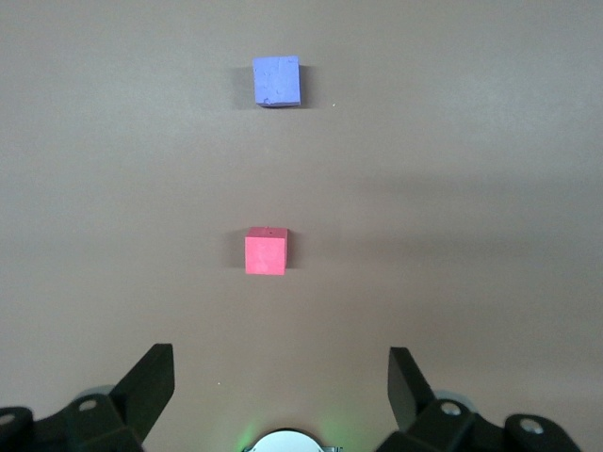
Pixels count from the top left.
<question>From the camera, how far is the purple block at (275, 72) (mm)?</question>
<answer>486 mm</answer>
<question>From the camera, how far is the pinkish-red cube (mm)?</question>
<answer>547 mm</answer>
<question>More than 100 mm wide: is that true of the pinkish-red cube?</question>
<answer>no</answer>
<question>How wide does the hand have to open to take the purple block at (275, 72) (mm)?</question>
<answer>60 mm</answer>
